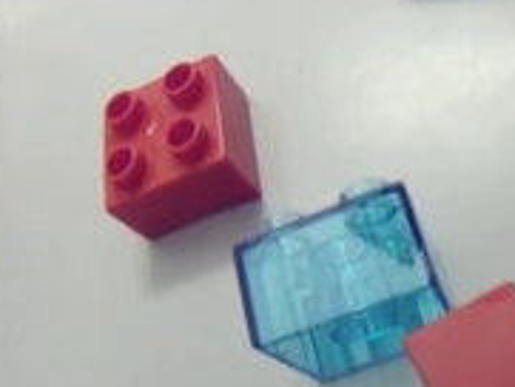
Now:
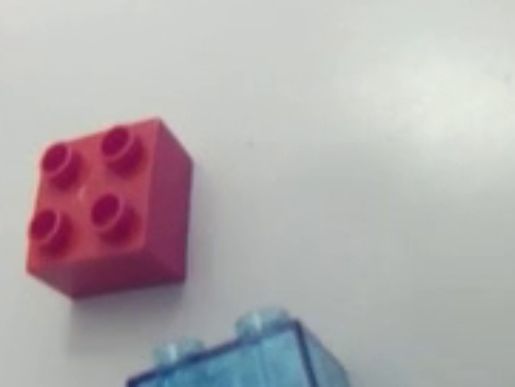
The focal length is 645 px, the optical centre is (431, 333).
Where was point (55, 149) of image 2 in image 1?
[118, 98]
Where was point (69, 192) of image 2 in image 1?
[137, 132]
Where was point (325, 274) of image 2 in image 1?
[394, 162]
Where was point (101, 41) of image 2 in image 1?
[128, 23]
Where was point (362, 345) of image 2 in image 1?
[443, 215]
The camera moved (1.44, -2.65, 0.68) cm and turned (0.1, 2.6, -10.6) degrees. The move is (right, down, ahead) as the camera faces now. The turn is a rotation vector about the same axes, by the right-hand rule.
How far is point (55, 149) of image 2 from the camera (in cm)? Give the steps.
Same point in image 1: (118, 98)
Lens distortion: too large to triangulate
Depth by eye: about 12.2 cm
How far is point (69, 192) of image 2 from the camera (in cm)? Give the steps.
Same point in image 1: (137, 132)
Lens distortion: too large to triangulate
Depth by eye: about 12.0 cm
